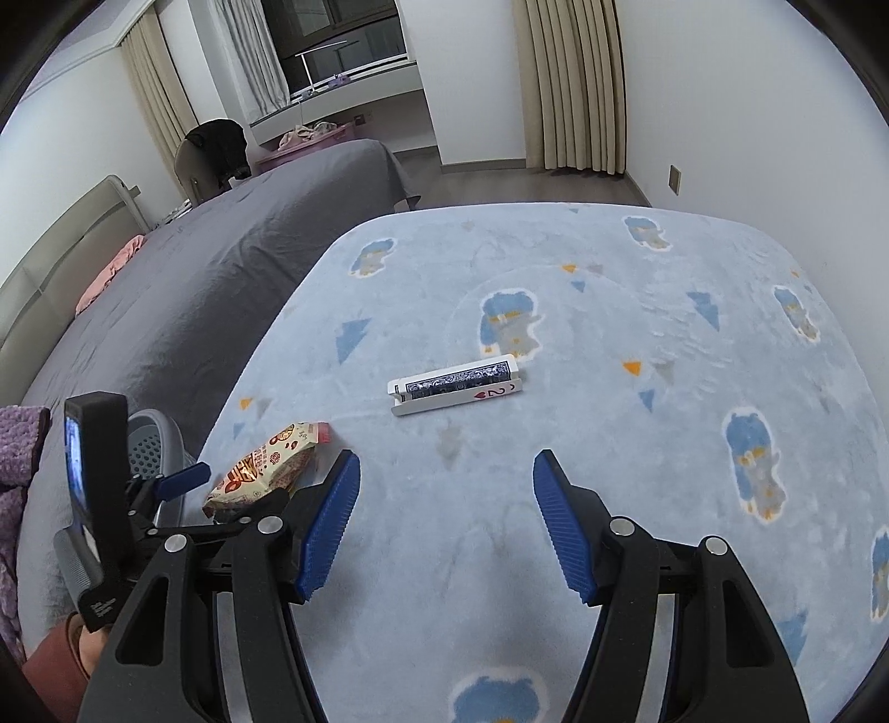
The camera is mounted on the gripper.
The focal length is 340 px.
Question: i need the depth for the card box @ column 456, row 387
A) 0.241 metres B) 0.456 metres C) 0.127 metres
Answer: A) 0.241 metres

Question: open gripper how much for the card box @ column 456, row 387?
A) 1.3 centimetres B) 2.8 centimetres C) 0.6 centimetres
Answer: B) 2.8 centimetres

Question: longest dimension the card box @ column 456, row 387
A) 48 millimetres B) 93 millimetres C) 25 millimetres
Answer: B) 93 millimetres

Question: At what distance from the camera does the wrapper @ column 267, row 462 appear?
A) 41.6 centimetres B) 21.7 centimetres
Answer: B) 21.7 centimetres

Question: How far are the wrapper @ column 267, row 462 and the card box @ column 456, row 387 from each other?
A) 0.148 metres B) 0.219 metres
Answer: A) 0.148 metres

